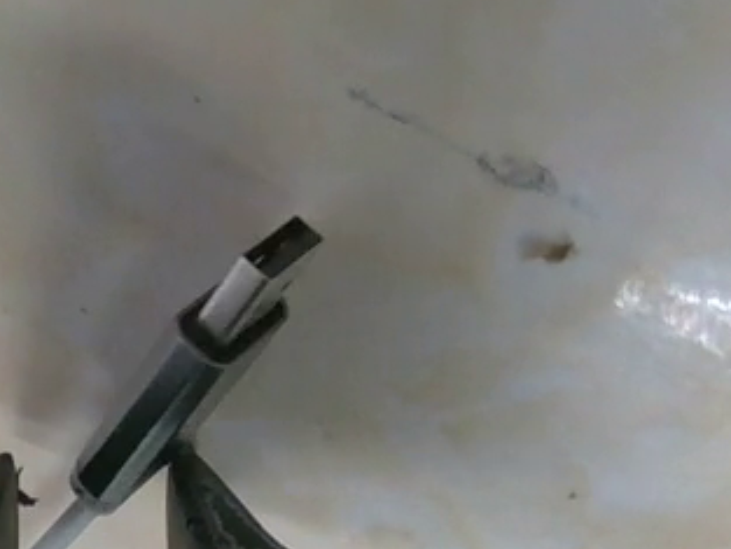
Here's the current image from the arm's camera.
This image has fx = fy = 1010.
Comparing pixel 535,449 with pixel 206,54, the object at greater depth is pixel 535,449.
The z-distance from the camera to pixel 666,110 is 4 inches.
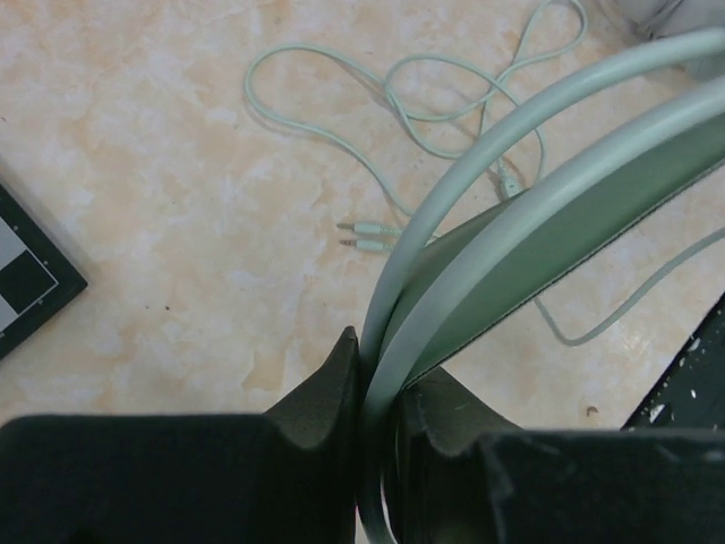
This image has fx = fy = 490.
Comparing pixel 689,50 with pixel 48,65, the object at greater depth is pixel 48,65.
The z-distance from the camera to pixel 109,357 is 15 inches.
